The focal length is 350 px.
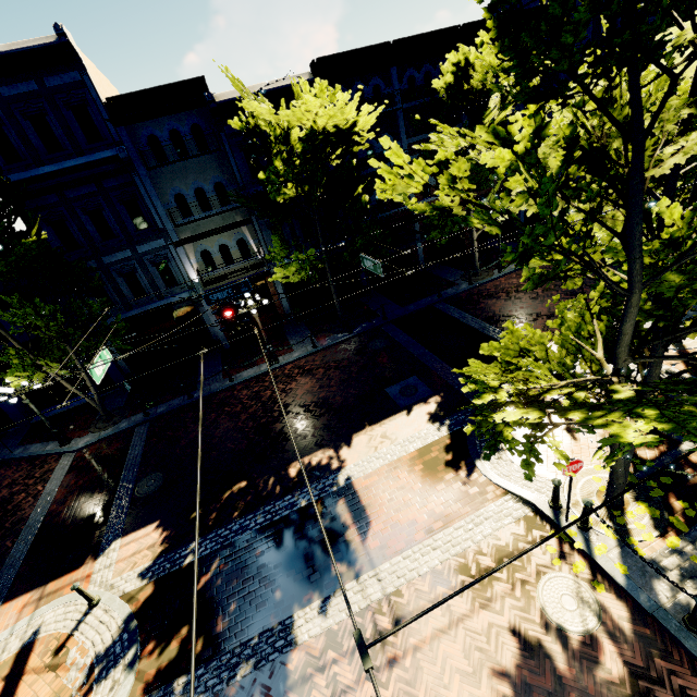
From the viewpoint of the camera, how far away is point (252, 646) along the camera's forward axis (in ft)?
23.9

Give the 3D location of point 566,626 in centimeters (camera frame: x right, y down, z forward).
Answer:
(395, 504, 631)

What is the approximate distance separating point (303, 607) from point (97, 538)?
7415 mm

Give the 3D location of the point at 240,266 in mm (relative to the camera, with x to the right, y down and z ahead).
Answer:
(-5952, -4516, 19141)

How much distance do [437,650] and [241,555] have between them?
5.14 metres

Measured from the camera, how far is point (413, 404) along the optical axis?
12.4 m

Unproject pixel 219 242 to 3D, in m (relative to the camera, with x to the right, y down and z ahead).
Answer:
(-6.78, -5.57, 18.30)

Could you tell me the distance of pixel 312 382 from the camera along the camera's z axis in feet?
49.8

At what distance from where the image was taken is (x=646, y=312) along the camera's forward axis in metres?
5.29

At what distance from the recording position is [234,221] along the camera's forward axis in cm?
1817

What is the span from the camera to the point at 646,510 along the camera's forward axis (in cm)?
748

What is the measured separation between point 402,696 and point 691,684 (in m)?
4.49

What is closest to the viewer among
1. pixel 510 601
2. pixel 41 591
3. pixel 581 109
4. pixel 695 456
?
pixel 581 109

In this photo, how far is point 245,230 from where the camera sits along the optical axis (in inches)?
729

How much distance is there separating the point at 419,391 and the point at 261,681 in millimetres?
8927

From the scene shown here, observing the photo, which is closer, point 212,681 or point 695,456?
point 212,681

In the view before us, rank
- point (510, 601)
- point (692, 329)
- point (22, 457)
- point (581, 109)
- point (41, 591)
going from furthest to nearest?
point (22, 457) → point (41, 591) → point (510, 601) → point (581, 109) → point (692, 329)

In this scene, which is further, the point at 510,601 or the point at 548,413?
the point at 548,413

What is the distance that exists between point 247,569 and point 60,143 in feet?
59.5

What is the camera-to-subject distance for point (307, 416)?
1327 cm

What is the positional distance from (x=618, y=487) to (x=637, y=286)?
5.06m

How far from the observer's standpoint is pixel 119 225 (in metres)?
16.6

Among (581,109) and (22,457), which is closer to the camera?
(581,109)
